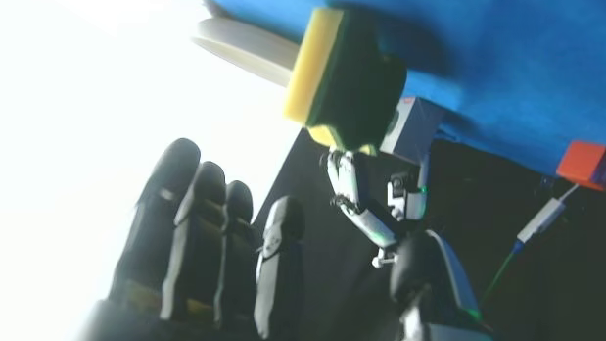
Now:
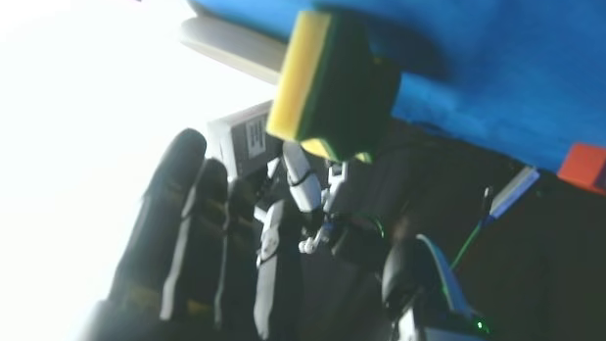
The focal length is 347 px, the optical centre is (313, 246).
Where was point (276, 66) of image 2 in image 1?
[290, 63]
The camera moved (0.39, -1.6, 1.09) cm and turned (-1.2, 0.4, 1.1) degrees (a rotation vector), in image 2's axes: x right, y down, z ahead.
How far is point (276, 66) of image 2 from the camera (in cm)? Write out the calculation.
Match in image 1: (290, 63)
Lens distortion: too large to triangulate
Depth ~ 27.1 cm
